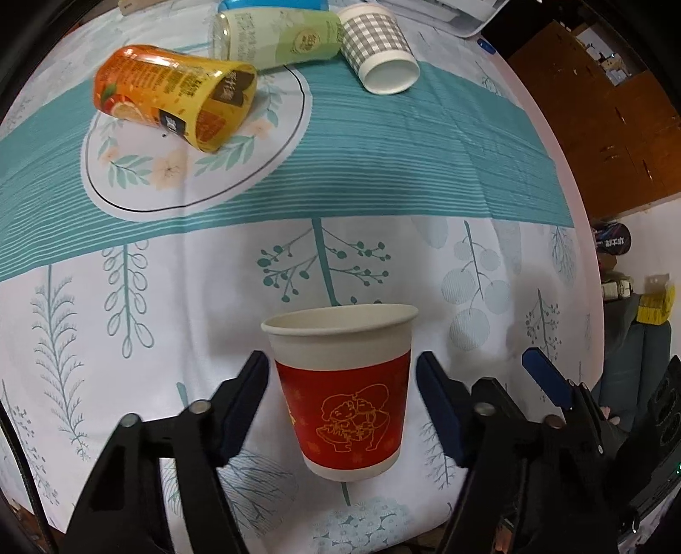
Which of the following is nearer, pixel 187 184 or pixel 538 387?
pixel 187 184

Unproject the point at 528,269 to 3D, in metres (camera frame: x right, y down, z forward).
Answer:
(0.198, -0.020, 0.221)

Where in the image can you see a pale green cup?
[277, 38]

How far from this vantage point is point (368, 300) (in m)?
0.17

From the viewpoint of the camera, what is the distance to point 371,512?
145 millimetres

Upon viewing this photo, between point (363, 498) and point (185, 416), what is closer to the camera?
point (185, 416)

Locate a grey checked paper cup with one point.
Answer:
[378,51]

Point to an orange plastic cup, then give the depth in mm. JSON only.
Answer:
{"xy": [170, 96], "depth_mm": 93}

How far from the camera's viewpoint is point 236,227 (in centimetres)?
14.7

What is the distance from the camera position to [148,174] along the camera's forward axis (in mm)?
133

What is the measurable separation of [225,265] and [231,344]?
0.05 metres

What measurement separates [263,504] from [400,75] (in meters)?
0.35

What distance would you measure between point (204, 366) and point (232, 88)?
186 mm

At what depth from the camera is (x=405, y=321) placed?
0.10 m

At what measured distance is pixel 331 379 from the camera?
0.294 feet

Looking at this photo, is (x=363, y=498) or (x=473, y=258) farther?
(x=473, y=258)

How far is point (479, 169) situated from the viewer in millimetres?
216

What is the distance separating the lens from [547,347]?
218 mm

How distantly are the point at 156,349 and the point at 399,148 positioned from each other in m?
0.23

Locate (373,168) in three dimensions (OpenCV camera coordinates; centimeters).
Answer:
(2.6, -8.9, 18.0)
